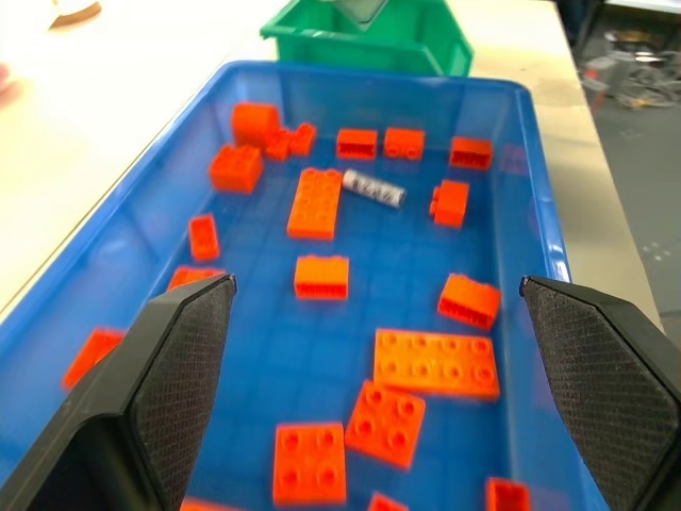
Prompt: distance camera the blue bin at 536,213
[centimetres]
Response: 21.5 cm.

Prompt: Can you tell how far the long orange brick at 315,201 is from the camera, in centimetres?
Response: 28.9 cm.

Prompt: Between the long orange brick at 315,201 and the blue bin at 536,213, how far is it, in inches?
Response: 5.5 in.

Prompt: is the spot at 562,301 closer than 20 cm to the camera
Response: Yes.

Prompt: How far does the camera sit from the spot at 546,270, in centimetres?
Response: 19.0 cm.

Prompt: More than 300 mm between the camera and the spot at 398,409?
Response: No.

